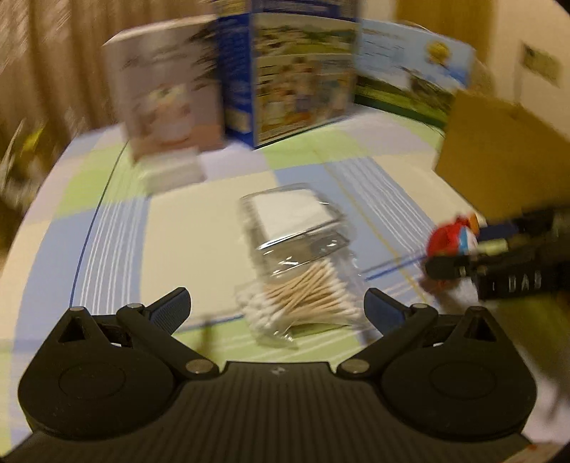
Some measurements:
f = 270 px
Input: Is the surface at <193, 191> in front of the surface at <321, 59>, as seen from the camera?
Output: Yes
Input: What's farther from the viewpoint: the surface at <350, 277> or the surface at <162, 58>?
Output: Comparing the surface at <350, 277> with the surface at <162, 58>, the object at greater depth is the surface at <162, 58>.
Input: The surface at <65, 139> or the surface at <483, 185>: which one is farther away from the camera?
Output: Comparing how far the surface at <65, 139> and the surface at <483, 185> are from the camera, the farther is the surface at <65, 139>.
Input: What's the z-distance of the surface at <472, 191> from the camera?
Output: The surface at <472, 191> has a depth from the camera of 26 cm.
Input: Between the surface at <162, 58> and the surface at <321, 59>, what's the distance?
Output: From the surface at <162, 58> to the surface at <321, 59> it is 22 cm.
